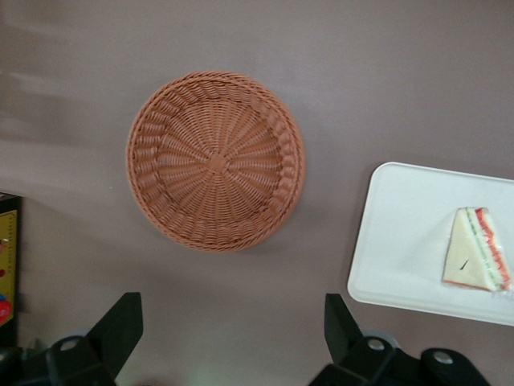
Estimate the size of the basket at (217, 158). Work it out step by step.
True size ≈ 28.8 cm
Opposite edges: (216, 71), (216, 251)
Size in pixels = 251 − 71 = 180 px
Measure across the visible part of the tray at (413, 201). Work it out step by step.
True size ≈ 26.5 cm
Opposite edges: (429, 311), (451, 172)
Size in pixels = √((451 − 429)² + (311 − 172)²) = 141 px
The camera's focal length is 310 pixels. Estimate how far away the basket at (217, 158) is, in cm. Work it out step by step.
Depth = focal length × true size ÷ size in pixels = 310 × 28.8 ÷ 180 = 49.6 cm
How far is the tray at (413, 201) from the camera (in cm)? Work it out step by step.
Depth = focal length × true size ÷ size in pixels = 310 × 26.5 ÷ 141 = 58.3 cm
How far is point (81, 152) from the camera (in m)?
0.567
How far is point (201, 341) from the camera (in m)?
0.629
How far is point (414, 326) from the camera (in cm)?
59.7
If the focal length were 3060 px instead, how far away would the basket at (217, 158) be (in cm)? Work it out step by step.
Depth = focal length × true size ÷ size in pixels = 3060 × 28.8 ÷ 180 = 489.6 cm
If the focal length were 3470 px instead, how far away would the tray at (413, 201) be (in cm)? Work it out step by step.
Depth = focal length × true size ÷ size in pixels = 3470 × 26.5 ÷ 141 = 652.2 cm
